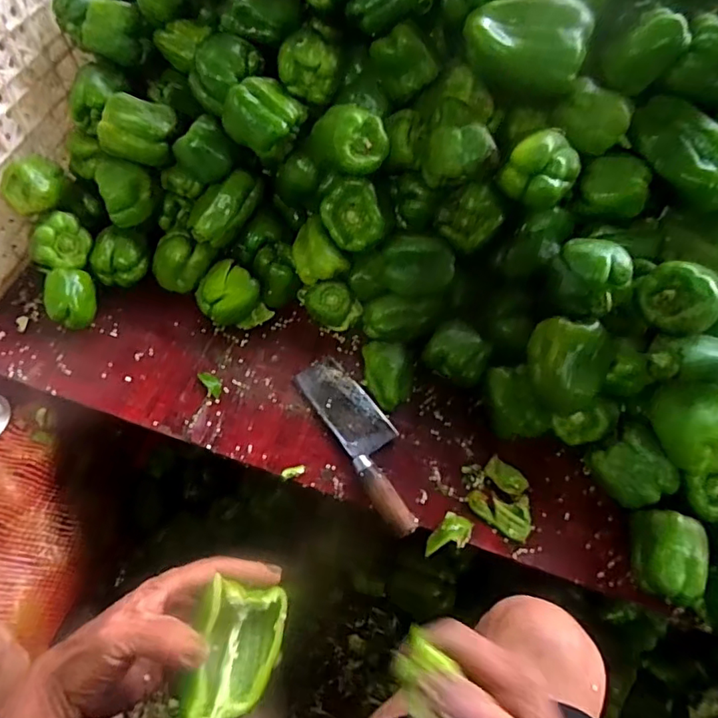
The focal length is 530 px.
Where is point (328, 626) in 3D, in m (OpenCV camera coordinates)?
(-0.046, 0.362, 0.737)

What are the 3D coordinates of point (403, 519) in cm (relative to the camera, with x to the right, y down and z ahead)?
(4.3, 16.4, 56.1)

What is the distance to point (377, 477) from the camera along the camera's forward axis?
0.578 meters

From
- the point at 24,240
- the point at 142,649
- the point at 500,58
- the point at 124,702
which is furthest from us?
the point at 24,240

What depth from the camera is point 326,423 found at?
0.614m

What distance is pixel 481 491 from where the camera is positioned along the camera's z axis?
2.006 ft

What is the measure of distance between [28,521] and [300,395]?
0.346 m

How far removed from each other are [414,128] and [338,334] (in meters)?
0.260

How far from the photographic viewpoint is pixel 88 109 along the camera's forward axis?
60.2 centimetres

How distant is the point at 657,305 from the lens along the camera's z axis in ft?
1.881

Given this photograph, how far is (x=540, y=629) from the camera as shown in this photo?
47.0 centimetres

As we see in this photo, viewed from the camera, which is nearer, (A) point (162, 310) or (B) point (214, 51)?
(B) point (214, 51)

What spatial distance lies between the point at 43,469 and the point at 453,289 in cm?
54.3

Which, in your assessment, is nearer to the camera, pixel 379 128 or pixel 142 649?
pixel 142 649

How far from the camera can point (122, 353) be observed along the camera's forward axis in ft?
2.016

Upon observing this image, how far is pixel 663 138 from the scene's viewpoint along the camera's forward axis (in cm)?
59.1

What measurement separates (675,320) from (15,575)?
749mm

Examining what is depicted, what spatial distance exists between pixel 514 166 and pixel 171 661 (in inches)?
20.78

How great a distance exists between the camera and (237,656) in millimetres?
366

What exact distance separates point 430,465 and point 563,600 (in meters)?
0.283

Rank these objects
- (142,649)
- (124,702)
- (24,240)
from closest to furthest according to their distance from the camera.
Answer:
(142,649) < (124,702) < (24,240)

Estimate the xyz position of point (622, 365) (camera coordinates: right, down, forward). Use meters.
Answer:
(0.281, 0.007, 0.610)

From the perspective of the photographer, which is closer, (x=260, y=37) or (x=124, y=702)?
(x=124, y=702)
